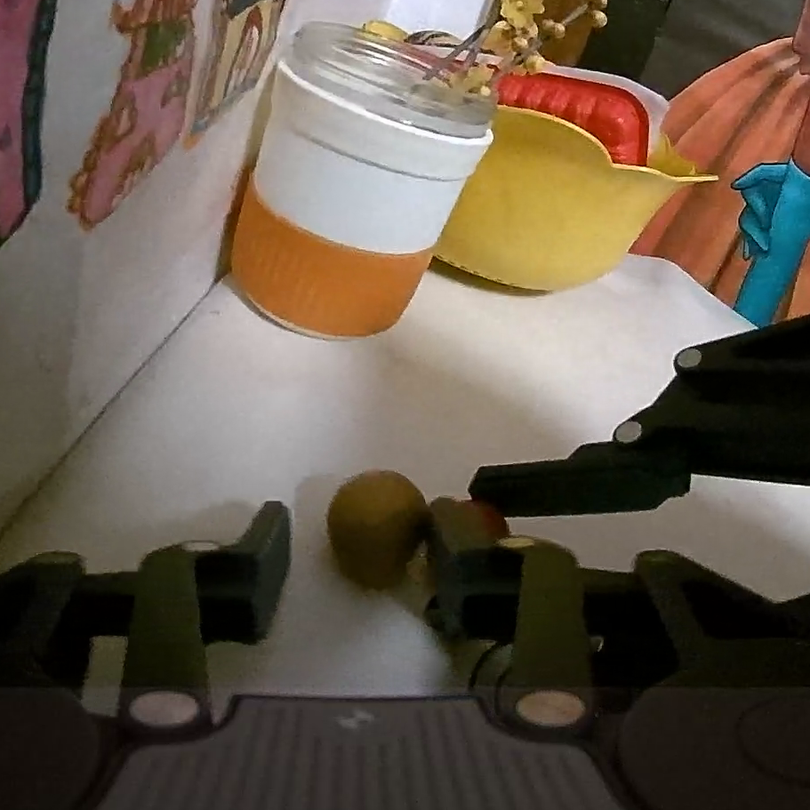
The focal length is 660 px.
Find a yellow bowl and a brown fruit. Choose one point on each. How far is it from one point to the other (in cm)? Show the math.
Yellow bowl: at (546, 212), depth ~ 29.1 cm
Brown fruit: at (378, 517), depth ~ 15.9 cm
Difference in the image plane ~ 13.4 cm
Depth difference = 29.1 - 15.9 = 13.2 cm
Straight-line distance = sqrt(difference in the image plane**2 + depth difference**2) = sqrt(13.4**2 + 13.2**2) = 18.8 cm
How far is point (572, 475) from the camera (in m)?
0.159
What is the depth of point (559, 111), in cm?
30.5
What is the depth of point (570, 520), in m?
0.215
